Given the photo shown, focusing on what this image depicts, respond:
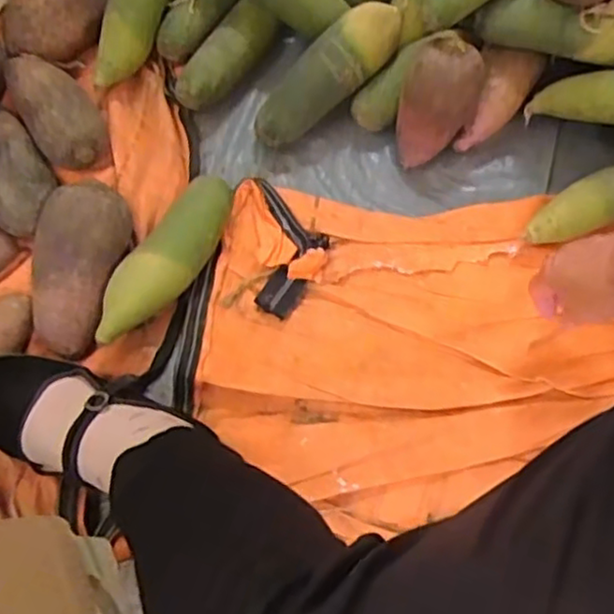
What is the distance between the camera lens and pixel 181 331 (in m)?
0.69

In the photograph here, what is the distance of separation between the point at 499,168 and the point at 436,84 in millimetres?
131

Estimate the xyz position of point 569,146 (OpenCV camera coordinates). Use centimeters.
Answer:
(28.9, -17.6, 74.9)

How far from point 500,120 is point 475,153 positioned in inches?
1.74

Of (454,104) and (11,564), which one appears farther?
(454,104)

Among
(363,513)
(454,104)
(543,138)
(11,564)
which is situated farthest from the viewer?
(543,138)

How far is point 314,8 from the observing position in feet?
2.38

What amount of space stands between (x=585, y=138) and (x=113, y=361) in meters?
0.55

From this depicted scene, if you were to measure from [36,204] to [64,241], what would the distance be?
0.07 metres

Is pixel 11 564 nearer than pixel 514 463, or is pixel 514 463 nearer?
pixel 11 564

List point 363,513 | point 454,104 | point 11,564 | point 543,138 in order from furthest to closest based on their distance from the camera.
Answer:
point 543,138, point 454,104, point 363,513, point 11,564

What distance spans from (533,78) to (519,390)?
32.7cm

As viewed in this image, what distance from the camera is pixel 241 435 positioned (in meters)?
0.63

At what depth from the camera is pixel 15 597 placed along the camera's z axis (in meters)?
0.28

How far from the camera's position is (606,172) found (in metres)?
0.67

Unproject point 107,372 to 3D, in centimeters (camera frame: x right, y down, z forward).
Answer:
(-19.0, 6.3, 64.7)

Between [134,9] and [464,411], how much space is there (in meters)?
0.53

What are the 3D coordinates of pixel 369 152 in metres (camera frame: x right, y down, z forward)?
(0.069, -0.171, 0.750)

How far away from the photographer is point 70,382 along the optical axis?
0.58 m

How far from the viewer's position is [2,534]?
11.34 inches

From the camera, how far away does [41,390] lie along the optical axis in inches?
22.96

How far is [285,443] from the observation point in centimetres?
62.7

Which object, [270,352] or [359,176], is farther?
[359,176]
